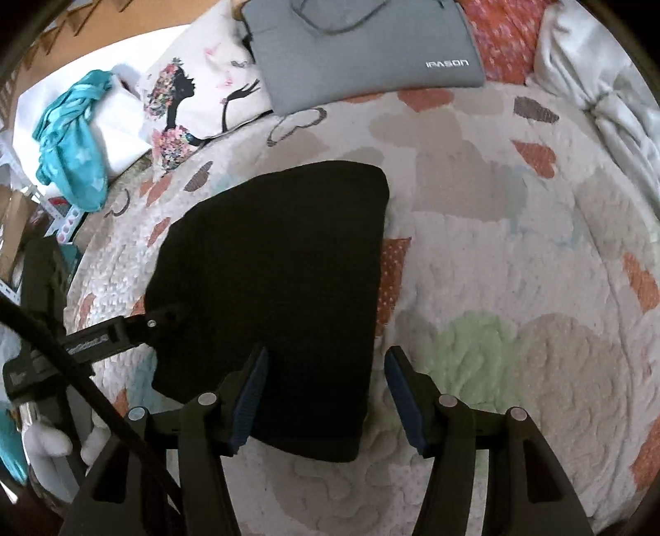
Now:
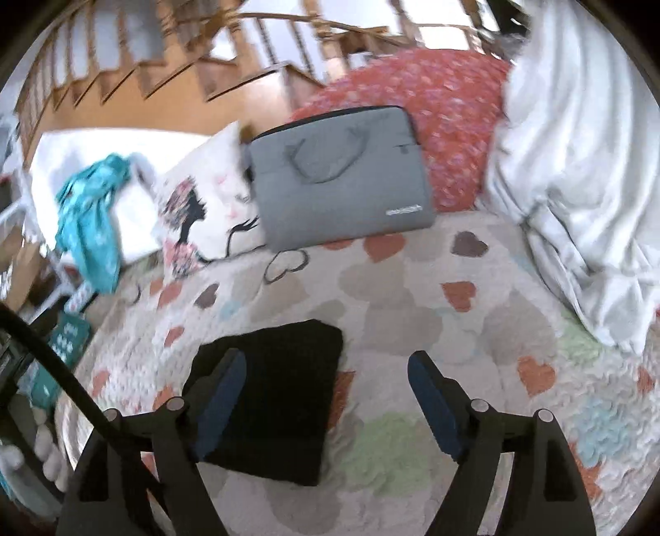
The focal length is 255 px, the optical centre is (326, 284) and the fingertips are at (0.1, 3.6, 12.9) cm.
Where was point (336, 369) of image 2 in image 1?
[381, 235]
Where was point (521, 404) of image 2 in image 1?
[635, 317]
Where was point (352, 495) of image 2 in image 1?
[414, 472]
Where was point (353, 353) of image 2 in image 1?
[405, 212]
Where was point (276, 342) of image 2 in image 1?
[285, 202]
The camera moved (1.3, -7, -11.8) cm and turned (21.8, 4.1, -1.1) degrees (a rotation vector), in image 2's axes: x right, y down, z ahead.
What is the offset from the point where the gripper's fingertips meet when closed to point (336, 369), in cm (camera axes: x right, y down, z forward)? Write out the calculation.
In image 1: (381, 235)
Lens distortion: too large to triangulate
Depth ≈ 30.3 cm
Right of the camera ≈ 1.3 cm
Down from the camera ≈ 10.5 cm
Offset = (right, down, depth) - fingertips = (1.3, 10.5, 30.3) - (0.1, 3.6, 12.9) = (1.2, 6.9, 17.4) cm
If I closed now, would that point be between the fingertips? no
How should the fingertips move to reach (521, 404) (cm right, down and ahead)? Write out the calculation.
In image 1: (635, 317)
Lens distortion: too large to triangulate
Depth ≈ 19.4 cm
Right of the camera ≈ 21.5 cm
Down from the camera ≈ 13.2 cm
Offset = (right, down, depth) - fingertips = (21.5, 13.2, 19.4) - (0.1, 3.6, 12.9) = (21.4, 9.6, 6.5) cm
If I closed now, would that point be between the fingertips? no
